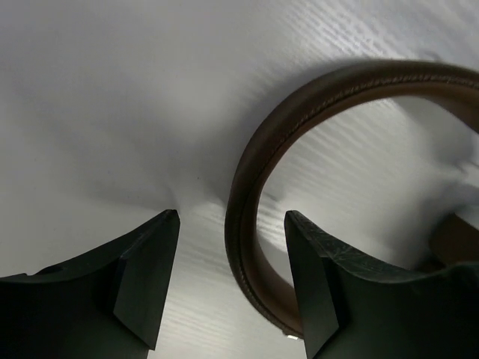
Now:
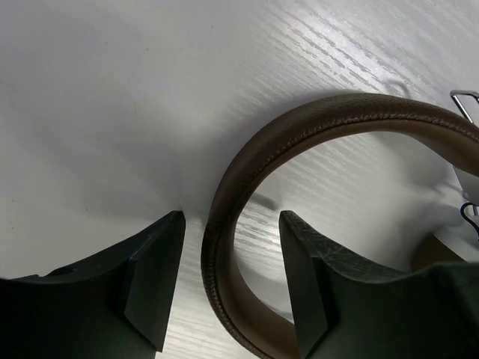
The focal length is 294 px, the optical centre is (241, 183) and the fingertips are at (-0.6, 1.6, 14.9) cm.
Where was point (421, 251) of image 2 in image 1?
[441, 230]
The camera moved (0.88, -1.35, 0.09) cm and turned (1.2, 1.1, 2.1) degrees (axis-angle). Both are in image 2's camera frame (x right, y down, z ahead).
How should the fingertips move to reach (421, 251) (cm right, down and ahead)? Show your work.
In image 1: (441, 230)
Lens distortion: small
Without the rotation = (441, 230) rotated by (-1.2, -1.1, -2.1) degrees = (435, 228)
Disparity in y = 228 - 251 = -23 px
Pixels from centre = 228 - 183 = 45 px
Depth = (focal length * move down - pixels from centre * move ahead) / disparity = (294 * (-1.35) - 45 * 0.09) / (-23) = (-396.9 - 4.05) / (-23) = -400.95 / (-23) = 17.4 cm
Right of the camera ≈ 10.8 cm
Down from the camera ≈ 4.1 cm
From the fingertips = (right, down, depth) - fingertips = (10.8, 4.1, 17.4) - (-0.6, 1.6, 14.9) = (11.4, 2.5, 2.5) cm
Between the fingers? no
